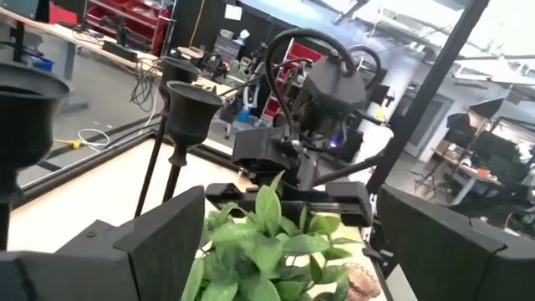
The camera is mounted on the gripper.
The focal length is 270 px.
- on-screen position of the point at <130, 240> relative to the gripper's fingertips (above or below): below
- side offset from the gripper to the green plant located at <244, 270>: left: 2.4 centimetres
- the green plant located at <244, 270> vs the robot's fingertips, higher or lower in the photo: lower
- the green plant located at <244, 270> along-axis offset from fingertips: 2.1 centimetres
